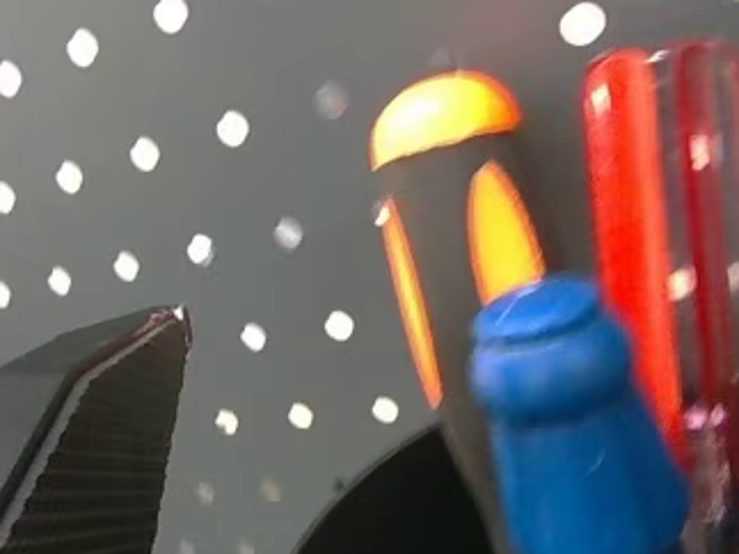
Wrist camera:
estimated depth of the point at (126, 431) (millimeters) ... 83
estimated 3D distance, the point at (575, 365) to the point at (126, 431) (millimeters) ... 51
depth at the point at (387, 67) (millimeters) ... 179
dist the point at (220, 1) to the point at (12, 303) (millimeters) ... 120
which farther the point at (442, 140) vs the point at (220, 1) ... point at (220, 1)
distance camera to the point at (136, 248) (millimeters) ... 227
